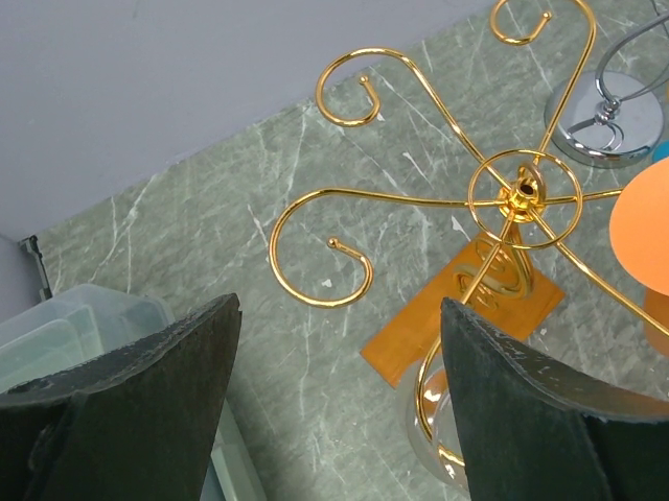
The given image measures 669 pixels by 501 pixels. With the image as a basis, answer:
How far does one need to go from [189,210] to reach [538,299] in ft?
1.51

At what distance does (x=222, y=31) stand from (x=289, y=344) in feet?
1.23

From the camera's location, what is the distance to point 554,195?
56.1cm

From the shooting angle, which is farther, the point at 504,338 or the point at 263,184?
the point at 263,184

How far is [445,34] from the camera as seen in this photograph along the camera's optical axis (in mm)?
678

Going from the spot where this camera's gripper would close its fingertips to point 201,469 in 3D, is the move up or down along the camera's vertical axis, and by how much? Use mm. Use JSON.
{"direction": "down", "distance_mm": 37}

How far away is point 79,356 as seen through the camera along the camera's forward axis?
347 mm

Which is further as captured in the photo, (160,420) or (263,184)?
(263,184)

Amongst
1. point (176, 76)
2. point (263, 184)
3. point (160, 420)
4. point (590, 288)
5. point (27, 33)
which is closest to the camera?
point (160, 420)

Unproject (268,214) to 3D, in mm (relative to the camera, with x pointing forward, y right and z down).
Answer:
(606, -87, -48)

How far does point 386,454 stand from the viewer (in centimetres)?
48.1

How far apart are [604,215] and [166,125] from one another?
57.2cm

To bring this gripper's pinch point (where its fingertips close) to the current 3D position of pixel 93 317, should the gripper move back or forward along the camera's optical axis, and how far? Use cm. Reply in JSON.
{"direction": "forward", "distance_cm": 22.0}

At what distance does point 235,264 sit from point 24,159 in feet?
0.91

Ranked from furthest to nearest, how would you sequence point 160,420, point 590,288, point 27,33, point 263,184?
point 263,184
point 590,288
point 27,33
point 160,420

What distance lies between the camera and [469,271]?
20.36 inches

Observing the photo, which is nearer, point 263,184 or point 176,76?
point 176,76

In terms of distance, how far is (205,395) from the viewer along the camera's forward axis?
11.7cm

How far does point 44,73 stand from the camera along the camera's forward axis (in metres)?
0.48

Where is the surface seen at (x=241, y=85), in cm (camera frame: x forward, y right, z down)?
(60.5, -12.2, -22.0)

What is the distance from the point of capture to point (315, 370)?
1.720ft

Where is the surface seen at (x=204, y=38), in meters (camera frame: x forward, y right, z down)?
(0.528, -0.150, -0.246)

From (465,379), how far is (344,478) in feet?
1.39

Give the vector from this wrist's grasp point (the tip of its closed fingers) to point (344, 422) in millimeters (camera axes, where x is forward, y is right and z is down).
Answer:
(350, 10, 173)

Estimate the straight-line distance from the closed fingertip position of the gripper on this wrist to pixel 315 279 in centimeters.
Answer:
41.6

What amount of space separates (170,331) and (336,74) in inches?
24.49

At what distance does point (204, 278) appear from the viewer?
58.5cm
